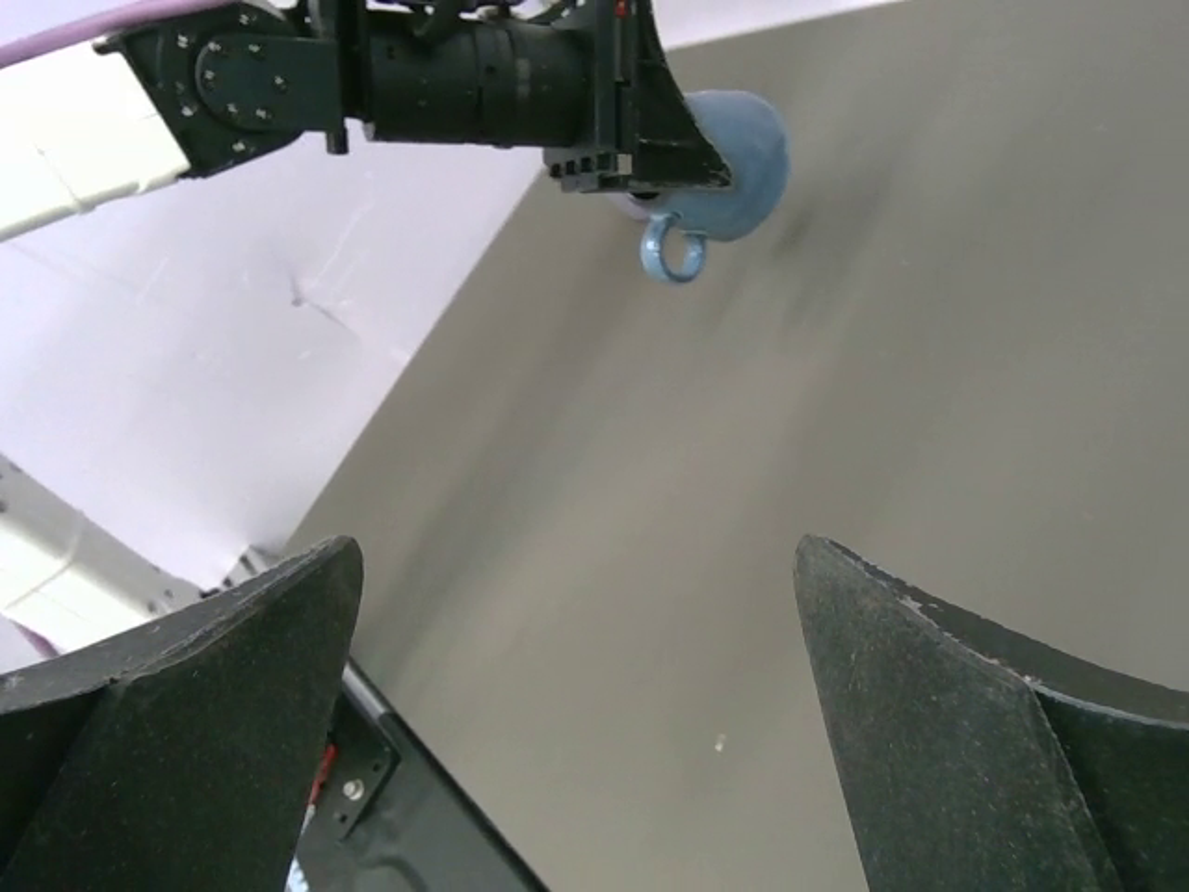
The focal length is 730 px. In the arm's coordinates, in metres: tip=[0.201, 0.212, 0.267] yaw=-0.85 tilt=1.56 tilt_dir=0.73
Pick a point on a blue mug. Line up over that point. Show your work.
Blue mug: at (740, 121)
Where the gripper would land: (918, 807)
Offset right in the picture ≈ 0.031 m (as if seen from straight overhead; perspective puts the point's pixel left of the landing spot)
Offset up in the picture ≈ 0.340 m
Picture right, in the arm's axes = (cos(yaw), sin(yaw)) = (cos(-0.85), sin(-0.85)) = (0.660, -0.751)
Picture up, in the arm's axes = (-sin(yaw), cos(yaw)) = (0.751, 0.660)
Move = offset right * picture right + offset up * picture up = 0.031 * (0.660, -0.751) + 0.340 * (0.751, 0.660) = (0.276, 0.201) m
Goal = tip + move = (0.201, 0.212) + (0.276, 0.201) = (0.477, 0.413) m
Length of the move = sqrt(0.276^2 + 0.201^2) = 0.341 m
Lined up already (within 0.02 m)? 0.341 >= 0.02, so no
